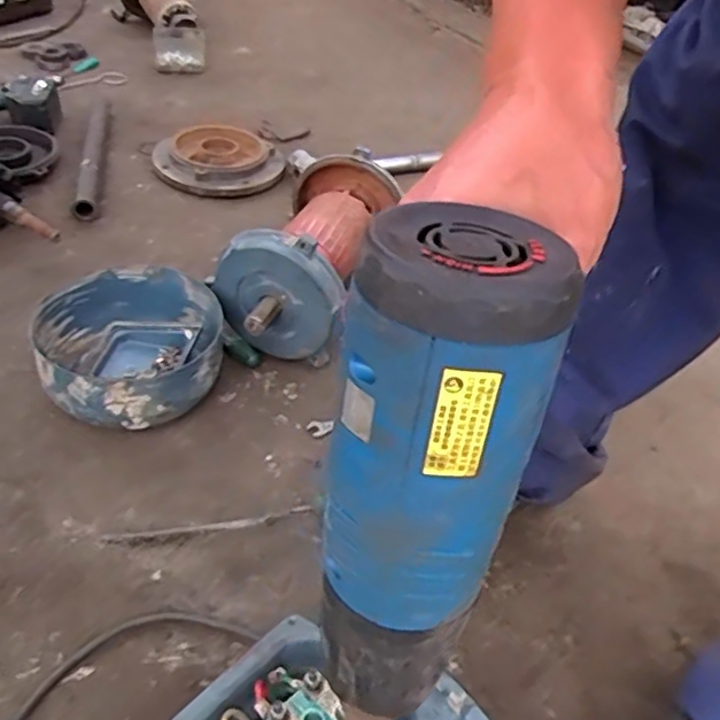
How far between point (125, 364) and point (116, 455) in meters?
0.113

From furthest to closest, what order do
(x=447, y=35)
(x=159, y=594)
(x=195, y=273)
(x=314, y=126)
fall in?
(x=447, y=35) → (x=314, y=126) → (x=195, y=273) → (x=159, y=594)

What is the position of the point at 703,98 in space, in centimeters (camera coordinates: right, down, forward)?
(22.8, -17.5, 47.5)

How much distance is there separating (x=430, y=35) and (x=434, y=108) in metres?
0.416

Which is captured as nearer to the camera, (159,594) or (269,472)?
(159,594)

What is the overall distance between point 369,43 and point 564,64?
1.799m

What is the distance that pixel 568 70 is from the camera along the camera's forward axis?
27.6 cm

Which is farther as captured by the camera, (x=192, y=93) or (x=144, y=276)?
(x=192, y=93)

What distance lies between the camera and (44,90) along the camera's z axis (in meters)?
1.329

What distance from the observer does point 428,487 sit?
233 mm

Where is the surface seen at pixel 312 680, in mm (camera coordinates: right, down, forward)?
(-26, 175, 394)

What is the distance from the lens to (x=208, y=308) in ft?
2.971

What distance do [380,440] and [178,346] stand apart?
0.688 meters

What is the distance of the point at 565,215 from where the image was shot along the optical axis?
0.885 feet

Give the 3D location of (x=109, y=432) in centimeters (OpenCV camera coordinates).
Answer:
(-29.5, 8.5, 82.4)

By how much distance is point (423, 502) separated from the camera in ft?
0.772

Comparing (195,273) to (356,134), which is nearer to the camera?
(195,273)

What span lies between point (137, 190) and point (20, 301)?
0.355m

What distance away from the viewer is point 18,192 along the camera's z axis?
43.70 inches

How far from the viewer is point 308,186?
3.501ft

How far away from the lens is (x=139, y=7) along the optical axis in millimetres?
1730

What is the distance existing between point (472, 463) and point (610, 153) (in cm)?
13.7

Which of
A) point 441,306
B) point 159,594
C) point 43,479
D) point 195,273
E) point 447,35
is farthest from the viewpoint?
point 447,35
